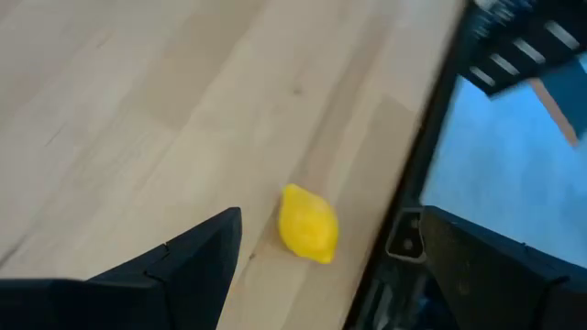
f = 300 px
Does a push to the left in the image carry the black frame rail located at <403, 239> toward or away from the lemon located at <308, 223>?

toward

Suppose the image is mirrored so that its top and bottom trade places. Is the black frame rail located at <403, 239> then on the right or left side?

right

